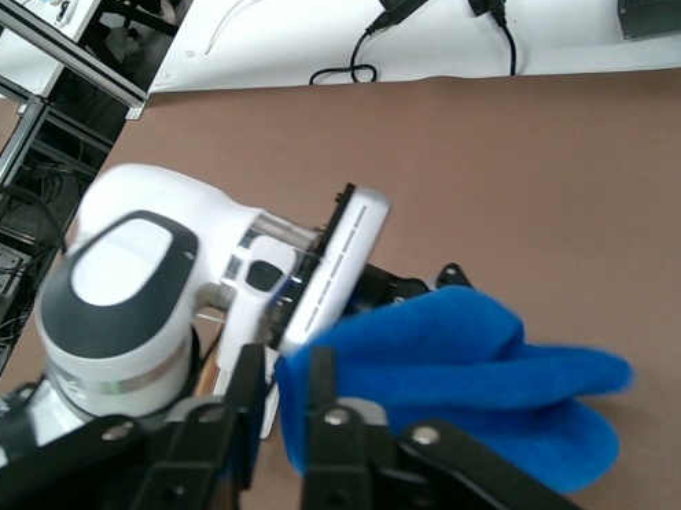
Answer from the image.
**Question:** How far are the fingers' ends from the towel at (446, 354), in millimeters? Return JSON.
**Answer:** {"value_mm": 70}

